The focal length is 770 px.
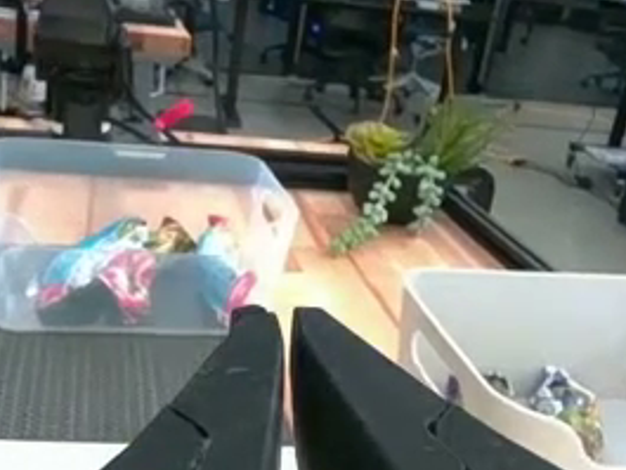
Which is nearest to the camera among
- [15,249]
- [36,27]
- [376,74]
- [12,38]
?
[15,249]

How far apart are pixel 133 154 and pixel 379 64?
146.76 inches

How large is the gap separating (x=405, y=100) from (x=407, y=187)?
349.8cm

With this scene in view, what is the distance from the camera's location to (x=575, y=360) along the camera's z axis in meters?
0.472

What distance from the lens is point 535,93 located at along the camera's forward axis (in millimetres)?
4513

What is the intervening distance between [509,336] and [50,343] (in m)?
0.265

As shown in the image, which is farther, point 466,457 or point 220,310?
point 220,310

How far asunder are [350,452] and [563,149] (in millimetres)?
4482

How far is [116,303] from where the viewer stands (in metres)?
0.455

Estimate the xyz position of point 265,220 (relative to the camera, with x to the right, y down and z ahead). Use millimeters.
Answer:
(-34, -10, 530)

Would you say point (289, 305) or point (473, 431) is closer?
point (473, 431)

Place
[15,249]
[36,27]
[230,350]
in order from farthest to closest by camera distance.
[36,27] → [15,249] → [230,350]

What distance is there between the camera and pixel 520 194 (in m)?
3.629

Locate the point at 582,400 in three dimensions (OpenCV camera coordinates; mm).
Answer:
(145, 90, 437)

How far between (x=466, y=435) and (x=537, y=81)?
15.333 ft

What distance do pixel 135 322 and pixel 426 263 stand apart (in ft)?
0.909

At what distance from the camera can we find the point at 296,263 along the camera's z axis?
60.8 centimetres

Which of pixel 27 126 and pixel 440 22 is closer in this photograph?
pixel 27 126

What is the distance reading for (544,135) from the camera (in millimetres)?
4461

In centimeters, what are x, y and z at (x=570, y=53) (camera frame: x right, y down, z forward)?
(141.7, -101.6, 443.5)

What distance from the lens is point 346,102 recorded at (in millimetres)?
4201

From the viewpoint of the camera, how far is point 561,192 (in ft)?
12.386

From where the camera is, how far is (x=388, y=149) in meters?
0.712
